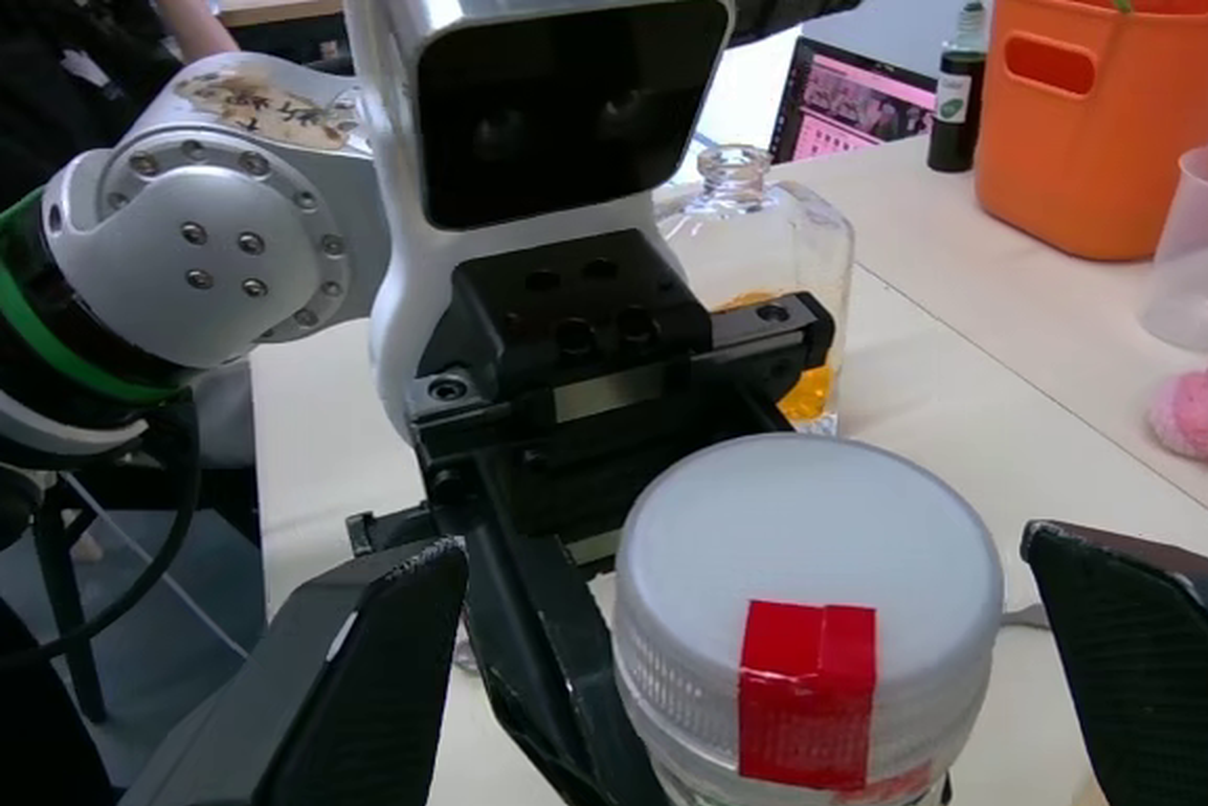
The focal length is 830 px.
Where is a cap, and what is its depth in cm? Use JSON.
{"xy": [807, 606], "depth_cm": 7.5}
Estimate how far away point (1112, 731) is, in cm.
8.1
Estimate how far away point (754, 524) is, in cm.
8.5
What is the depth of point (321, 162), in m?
0.19
